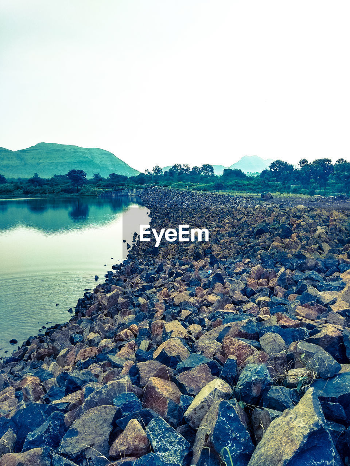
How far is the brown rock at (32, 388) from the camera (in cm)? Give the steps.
Edge pixels: (32, 376), (32, 402)
Actual size ≈ 30.7 cm
Apparent size = 402 - 376 = 26 px
Focal length ≈ 310 px
Distance from the camera = focal length × actual size / apparent size = 310 × 30.7 / 26 = 366.0 cm
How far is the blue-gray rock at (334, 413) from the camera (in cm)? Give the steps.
Edge pixels: (320, 401), (345, 421)
Actual size ≈ 22.0 cm
Apparent size = √((345 - 320)² + (421 - 401)²) = 32 px
Distance from the camera = focal length × actual size / apparent size = 310 × 22.0 / 32 = 213.1 cm
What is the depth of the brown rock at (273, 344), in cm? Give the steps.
Edge pixels: (259, 343), (285, 343)
Actual size ≈ 26.4 cm
Apparent size = 285 - 259 = 26 px
Distance from the camera = focal length × actual size / apparent size = 310 × 26.4 / 26 = 314.8 cm
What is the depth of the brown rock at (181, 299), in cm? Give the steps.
Edge pixels: (173, 302), (188, 295)
Actual size ≈ 33.4 cm
Apparent size = √((188 - 173)² + (302 - 295)²) = 17 px
Distance from the camera = focal length × actual size / apparent size = 310 × 33.4 / 17 = 609.1 cm
